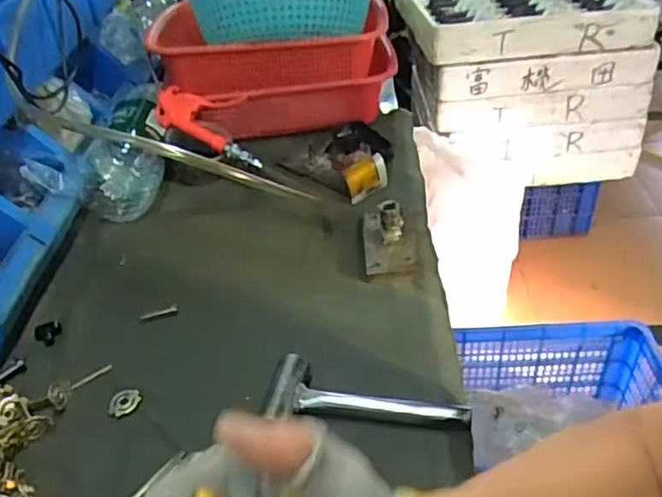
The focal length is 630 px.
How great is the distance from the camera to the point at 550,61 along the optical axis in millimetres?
1582

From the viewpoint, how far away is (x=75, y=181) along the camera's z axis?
83.6 centimetres

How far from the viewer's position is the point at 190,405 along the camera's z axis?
0.577 meters

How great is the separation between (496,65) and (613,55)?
1.065ft

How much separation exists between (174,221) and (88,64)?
0.408 meters

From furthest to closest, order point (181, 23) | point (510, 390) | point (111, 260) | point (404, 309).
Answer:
point (510, 390) → point (181, 23) → point (111, 260) → point (404, 309)

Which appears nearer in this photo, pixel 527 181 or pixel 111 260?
pixel 111 260

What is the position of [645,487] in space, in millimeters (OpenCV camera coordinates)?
(190, 144, 378)

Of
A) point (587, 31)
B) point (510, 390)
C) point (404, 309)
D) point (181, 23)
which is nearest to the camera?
point (404, 309)

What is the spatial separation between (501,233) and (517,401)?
489 millimetres

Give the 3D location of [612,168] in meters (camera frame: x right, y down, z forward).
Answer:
(0.769, -0.217, 1.743)

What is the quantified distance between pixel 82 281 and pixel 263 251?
0.740 feet

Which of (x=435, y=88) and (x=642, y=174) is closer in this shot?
(x=435, y=88)

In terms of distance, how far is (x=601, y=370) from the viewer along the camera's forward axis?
1358mm

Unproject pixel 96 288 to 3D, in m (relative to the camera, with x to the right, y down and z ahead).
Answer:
(-0.278, 0.047, 0.743)

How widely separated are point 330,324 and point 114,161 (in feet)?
1.290

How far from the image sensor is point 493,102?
62.13 inches

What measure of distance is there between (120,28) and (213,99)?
32.4 centimetres

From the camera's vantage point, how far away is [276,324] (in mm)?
644

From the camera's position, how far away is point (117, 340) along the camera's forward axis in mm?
667

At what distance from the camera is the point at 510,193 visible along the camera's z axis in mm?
1696

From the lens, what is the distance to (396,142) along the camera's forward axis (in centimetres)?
92.5
